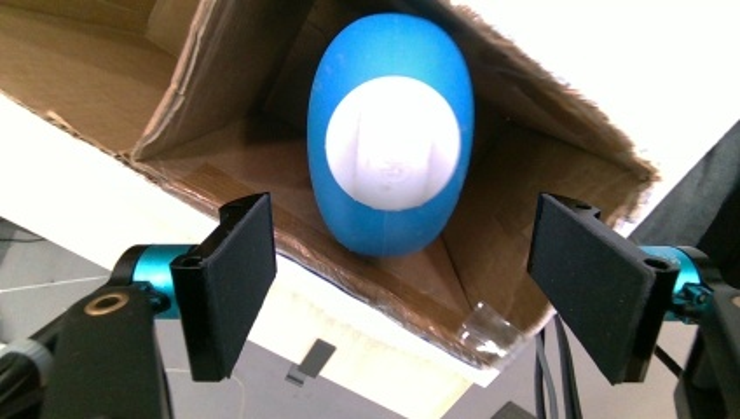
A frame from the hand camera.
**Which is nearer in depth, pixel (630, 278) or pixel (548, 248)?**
pixel (630, 278)

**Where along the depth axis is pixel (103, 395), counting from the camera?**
That's 4.5 centimeters.

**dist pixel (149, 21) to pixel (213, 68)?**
Close to 17.7 centimeters.

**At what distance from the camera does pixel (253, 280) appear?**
It's 8.8 centimeters away.

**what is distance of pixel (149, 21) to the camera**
About 25.8 centimeters.

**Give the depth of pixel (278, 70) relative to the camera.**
Looks like 25.5 centimeters.

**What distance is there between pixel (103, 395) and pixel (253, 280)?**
I'd say 4.3 centimeters.

